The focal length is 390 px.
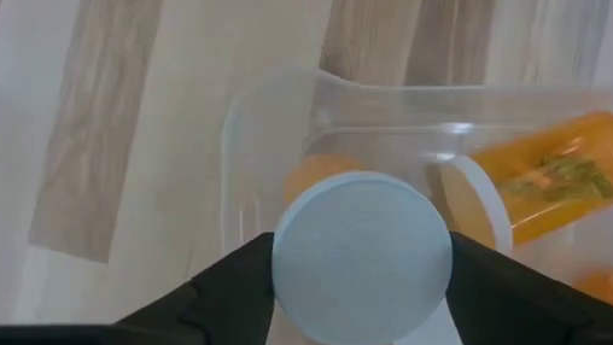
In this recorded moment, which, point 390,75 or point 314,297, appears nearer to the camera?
point 314,297

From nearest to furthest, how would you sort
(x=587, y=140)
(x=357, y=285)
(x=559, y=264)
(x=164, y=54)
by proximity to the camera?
1. (x=357, y=285)
2. (x=587, y=140)
3. (x=559, y=264)
4. (x=164, y=54)

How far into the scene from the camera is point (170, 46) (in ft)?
0.679

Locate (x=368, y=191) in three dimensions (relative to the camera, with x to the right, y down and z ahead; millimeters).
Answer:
(15, 5, 94)

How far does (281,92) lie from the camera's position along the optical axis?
20.0cm

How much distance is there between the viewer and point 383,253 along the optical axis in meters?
0.096

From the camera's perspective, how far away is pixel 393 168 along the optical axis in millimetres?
192

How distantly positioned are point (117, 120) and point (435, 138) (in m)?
0.164

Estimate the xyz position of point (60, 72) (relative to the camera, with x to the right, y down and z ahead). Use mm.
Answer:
(-131, -53, 214)

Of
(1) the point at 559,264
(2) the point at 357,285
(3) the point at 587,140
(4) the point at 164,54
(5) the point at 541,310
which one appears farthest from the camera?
(4) the point at 164,54

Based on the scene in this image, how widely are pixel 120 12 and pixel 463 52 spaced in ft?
0.586

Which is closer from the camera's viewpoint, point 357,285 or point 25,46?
point 357,285

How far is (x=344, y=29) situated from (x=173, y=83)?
9.2cm

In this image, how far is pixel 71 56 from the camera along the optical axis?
0.213 m

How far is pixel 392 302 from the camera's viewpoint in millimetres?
98

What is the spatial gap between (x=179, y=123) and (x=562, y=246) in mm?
201

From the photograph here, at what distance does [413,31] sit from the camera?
192 mm

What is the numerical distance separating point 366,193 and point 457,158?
0.095 meters

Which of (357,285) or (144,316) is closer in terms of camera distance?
(144,316)

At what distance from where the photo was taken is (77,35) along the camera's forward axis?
213 mm

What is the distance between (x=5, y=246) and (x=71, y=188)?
50 mm

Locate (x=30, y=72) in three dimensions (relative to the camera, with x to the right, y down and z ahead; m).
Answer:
(-0.149, -0.054, 0.216)

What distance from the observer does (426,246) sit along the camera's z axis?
9.6cm
